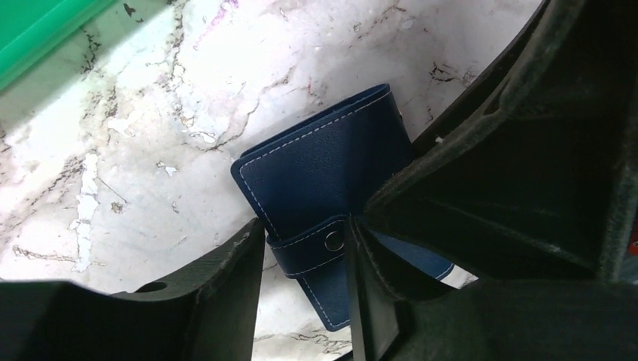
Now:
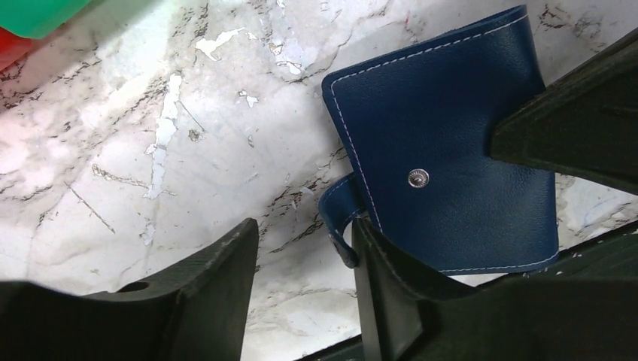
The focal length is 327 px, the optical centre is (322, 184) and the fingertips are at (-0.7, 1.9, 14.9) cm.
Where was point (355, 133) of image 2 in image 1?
[269, 209]
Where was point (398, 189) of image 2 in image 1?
[315, 253]
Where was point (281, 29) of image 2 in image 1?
[191, 104]
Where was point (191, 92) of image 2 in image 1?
[109, 168]
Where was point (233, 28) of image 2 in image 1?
[143, 106]
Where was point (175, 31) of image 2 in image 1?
[85, 114]
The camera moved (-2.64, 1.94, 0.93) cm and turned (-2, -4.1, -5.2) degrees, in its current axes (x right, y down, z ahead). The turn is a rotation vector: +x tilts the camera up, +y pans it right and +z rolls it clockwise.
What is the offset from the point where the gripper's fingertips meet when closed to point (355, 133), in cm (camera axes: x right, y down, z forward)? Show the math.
In image 1: (269, 209)
Lens distortion: small
Corrected for the turn = (269, 209) rotated by (2, 4.1, 5.2) degrees = (291, 194)
Shift in x = 291 − 355 = -64 px
Pixels from centre = 291 − 322 = -31 px
Depth = (focal length × move right − pixels from centre × move ahead) / shift = (327 × (-2.64) − (-31) × 0.93) / (-64) = (-863.28 − (-28.83)) / (-64) = -834.45 / (-64) = 13.0 cm
Right of the camera = (x − centre x) × depth / focal length = (355 − 322) × 13.0 / 327 = 1.3 cm
Down from the camera = (y − centre y) × depth / focal length = (133 − 184) × 13.0 / 327 = -2.0 cm
Offset = (right, down, depth) − fingertips = (1.3, -2.0, 13.0) − (-0.7, 1.9, 14.9) = (2.0, -3.9, -1.9) cm
Would the fingertips close on that exact spot? no
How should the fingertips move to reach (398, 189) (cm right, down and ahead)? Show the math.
In image 1: (315, 253)
Lens distortion: small
Corrected for the turn = (315, 253) rotated by (2, 4.1, 5.2) degrees = (333, 241)
Shift in x = 333 − 398 = -65 px
Pixels from centre = 333 − 322 = 11 px
Depth = (focal length × move right − pixels from centre × move ahead) / shift = (327 × (-2.64) − 11 × 0.93) / (-65) = (-863.28 − 10.23) / (-65) = -873.51 / (-65) = 13.4 cm
Right of the camera = (x − centre x) × depth / focal length = (398 − 322) × 13.4 / 327 = 3.1 cm
Down from the camera = (y − centre y) × depth / focal length = (189 − 184) × 13.4 / 327 = 0.2 cm
Offset = (right, down, depth) − fingertips = (3.1, 0.2, 13.4) − (-0.7, 1.9, 14.9) = (3.8, -1.7, -1.5) cm
Would the fingertips close on that exact spot? no
